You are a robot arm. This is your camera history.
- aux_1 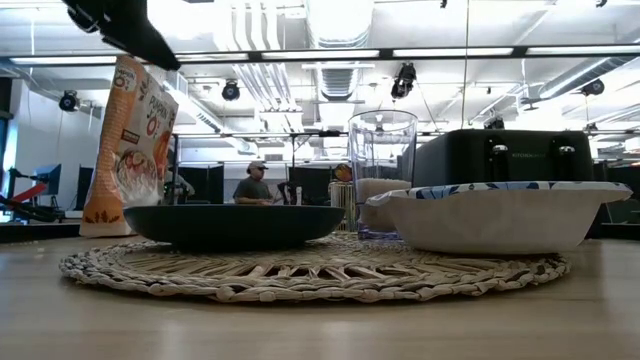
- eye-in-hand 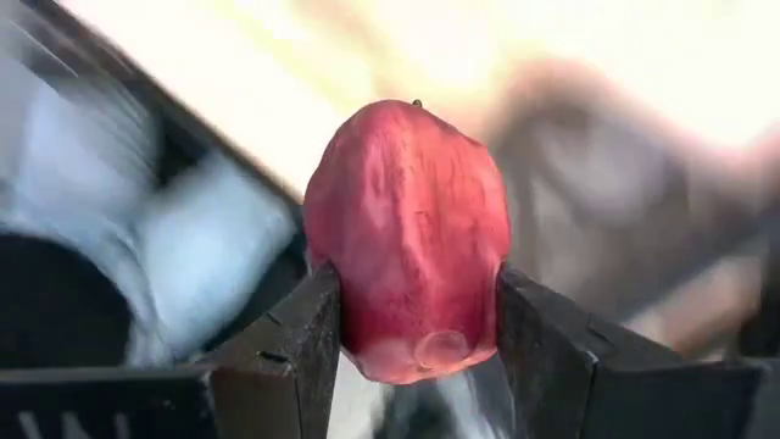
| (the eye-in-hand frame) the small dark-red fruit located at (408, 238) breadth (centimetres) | 5.2 |
